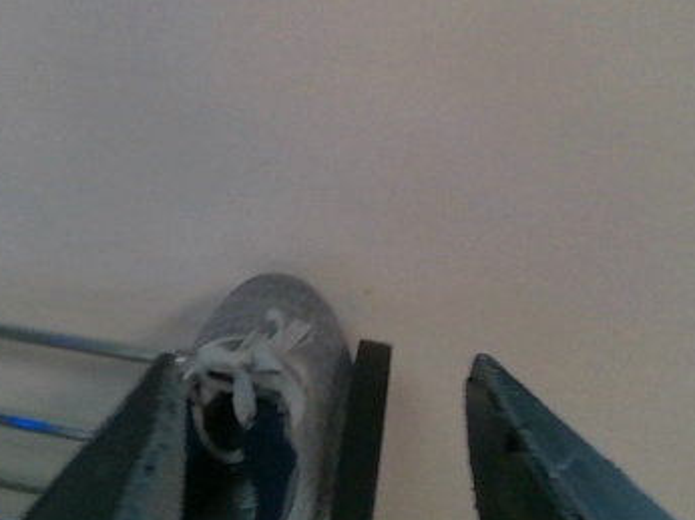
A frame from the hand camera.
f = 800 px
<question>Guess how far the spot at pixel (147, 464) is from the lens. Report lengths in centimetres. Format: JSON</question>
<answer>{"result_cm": 7.7}</answer>
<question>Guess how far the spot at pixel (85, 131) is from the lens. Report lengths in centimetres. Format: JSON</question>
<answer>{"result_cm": 43.6}</answer>
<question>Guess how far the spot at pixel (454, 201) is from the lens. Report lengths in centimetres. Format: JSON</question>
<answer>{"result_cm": 44.2}</answer>
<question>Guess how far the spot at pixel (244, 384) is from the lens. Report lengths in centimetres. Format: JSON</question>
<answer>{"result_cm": 32.2}</answer>
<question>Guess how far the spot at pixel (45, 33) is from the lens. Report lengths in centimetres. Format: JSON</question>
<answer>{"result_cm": 40.1}</answer>
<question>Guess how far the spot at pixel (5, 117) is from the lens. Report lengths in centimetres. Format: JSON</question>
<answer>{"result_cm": 43.6}</answer>
